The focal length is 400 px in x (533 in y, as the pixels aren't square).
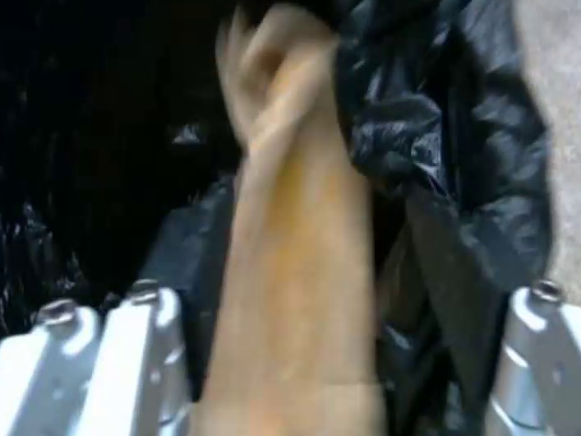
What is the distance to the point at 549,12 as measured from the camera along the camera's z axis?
0.708 meters

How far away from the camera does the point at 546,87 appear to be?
0.618m

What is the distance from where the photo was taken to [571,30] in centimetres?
67.2

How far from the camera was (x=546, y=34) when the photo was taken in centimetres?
68.0

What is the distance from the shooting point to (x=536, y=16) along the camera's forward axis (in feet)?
2.333

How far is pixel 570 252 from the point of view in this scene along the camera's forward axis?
47.4cm

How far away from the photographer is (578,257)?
0.470 metres

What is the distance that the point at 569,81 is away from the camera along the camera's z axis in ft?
2.017

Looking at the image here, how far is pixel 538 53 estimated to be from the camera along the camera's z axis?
660mm
